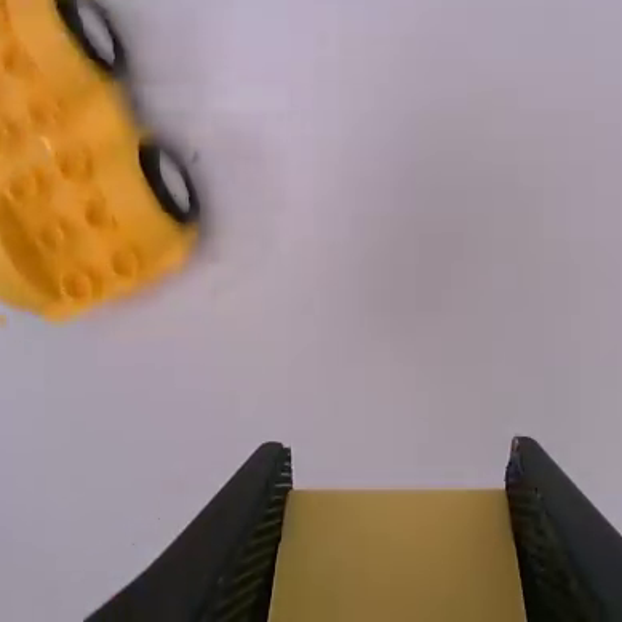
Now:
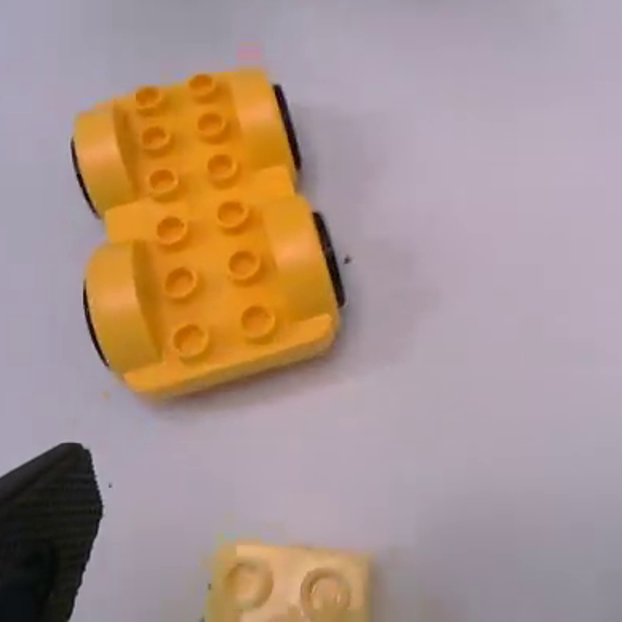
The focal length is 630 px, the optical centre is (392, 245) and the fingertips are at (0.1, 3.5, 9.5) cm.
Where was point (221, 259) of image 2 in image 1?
[77, 206]
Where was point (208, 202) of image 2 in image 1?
[45, 147]
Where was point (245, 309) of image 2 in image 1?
[111, 253]
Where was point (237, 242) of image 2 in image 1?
[84, 188]
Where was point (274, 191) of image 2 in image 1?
[101, 127]
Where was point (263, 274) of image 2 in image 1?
[114, 220]
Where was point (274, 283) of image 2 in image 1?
[128, 225]
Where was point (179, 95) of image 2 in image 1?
out of view
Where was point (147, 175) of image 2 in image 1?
out of view
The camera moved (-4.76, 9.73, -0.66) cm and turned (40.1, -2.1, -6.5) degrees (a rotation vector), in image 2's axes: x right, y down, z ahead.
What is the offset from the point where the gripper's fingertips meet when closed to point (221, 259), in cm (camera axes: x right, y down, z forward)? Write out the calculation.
Same point in image 1: (77, 206)
Lens distortion: small
Corrected for the turn = (77, 206) rotated by (-40.1, 2.1, 6.5) degrees = (22, 659)
Parallax in y = 659 - 259 = 400 px
Pixels from centre = 659 - 245 = 414 px
Depth = (focal length × move down - pixels from centre × move ahead) / parallax = (630 × 9.73 - 414 × (-0.66)) / 400 = (6129.9 - (-273.24)) / 400 = 6403.14 / 400 = 16.0 cm
Right of the camera = (x - centre x) × depth / focal length = (221 - 392) × 16.0 / 630 = -4.3 cm
Down from the camera = (y - centre y) × depth / focal length = (259 - 245) × 16.0 / 630 = 0.4 cm
Offset = (right, down, depth) - fingertips = (-4.3, 0.4, 16.0) - (0.1, 3.5, 9.5) = (-4.4, -3.1, 6.5) cm
If I closed now, would that point be between the fingertips? no
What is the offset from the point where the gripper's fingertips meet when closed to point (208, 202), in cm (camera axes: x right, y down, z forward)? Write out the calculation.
Same point in image 1: (45, 147)
Lens distortion: small
Corrected for the turn = (45, 147) rotated by (-40.1, 2.1, 6.5) degrees = (20, 577)
Parallax in y = 577 - 202 = 375 px
Pixels from centre = 577 - 245 = 332 px
Depth = (focal length × move down - pixels from centre × move ahead) / parallax = (630 × 9.73 - 332 × (-0.66)) / 375 = (6129.9 - (-219.12)) / 375 = 6349.02 / 375 = 16.9 cm
Right of the camera = (x - centre x) × depth / focal length = (208 - 392) × 16.9 / 630 = -4.9 cm
Down from the camera = (y - centre y) × depth / focal length = (202 - 245) × 16.9 / 630 = -1.2 cm
Offset = (right, down, depth) - fingertips = (-4.9, -1.2, 16.9) - (0.1, 3.5, 9.5) = (-5.0, -4.7, 7.4) cm
If I closed now, would that point be between the fingertips? no
